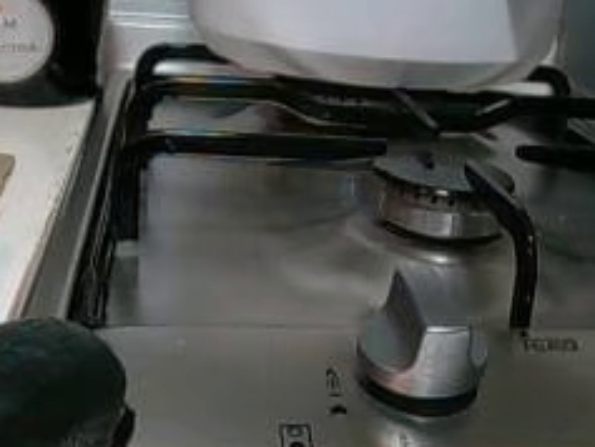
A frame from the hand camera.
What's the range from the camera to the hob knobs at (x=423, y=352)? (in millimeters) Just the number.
230
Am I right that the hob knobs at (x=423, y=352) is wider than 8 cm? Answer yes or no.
No
